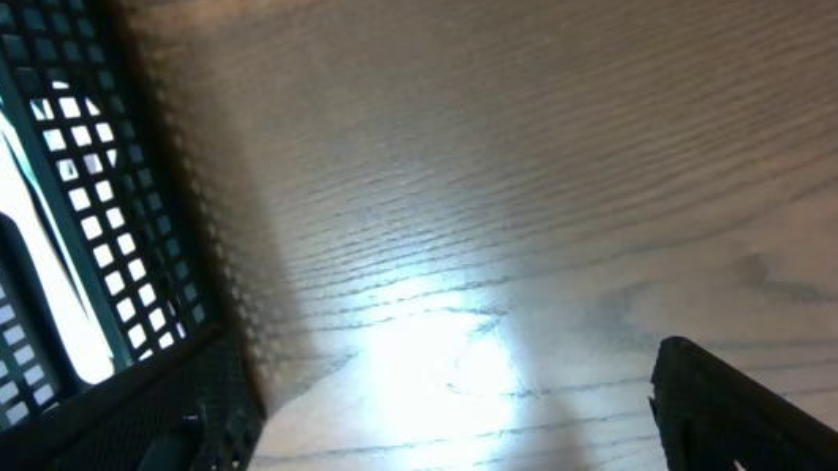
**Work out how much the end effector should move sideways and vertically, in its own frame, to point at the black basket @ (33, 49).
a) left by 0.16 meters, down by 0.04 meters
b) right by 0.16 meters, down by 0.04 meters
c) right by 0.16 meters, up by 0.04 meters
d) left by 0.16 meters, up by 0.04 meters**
d)

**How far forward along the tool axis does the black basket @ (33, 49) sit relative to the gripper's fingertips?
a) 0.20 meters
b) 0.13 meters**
b)

